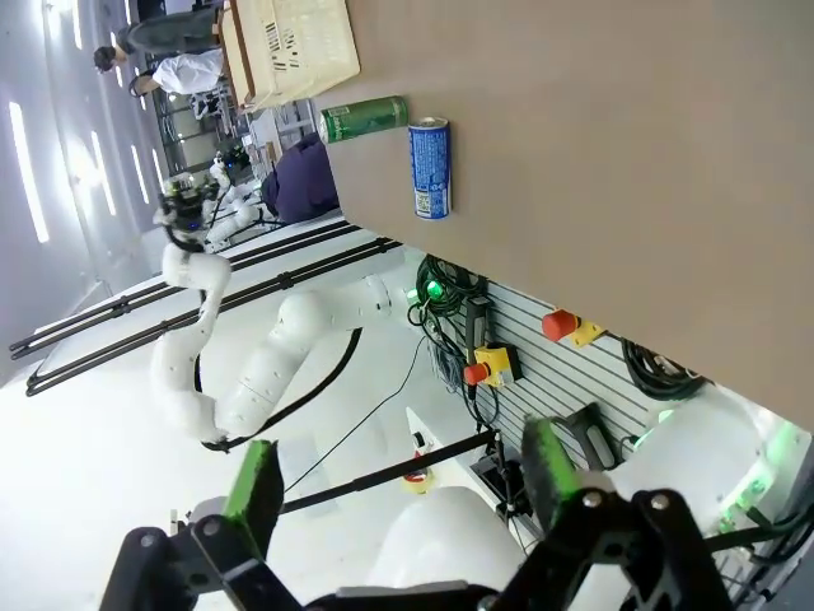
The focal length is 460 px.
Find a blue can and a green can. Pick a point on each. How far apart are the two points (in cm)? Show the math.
Blue can: pixel (430, 147), depth ≈ 56.0 cm
Green can: pixel (349, 121), depth ≈ 61.9 cm
Offset across the image ≈ 13.0 cm
Depth offset = 61.9 − 56.0 = 5.9 cm
Total distance = √(offset across the image² + depth offset²) = √(13.0² + 5.9²) = 14.3 cm
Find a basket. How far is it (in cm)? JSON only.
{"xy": [293, 47], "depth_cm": 68.7}
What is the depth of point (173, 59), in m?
2.778
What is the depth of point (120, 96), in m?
5.016
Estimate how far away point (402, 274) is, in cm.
111.3
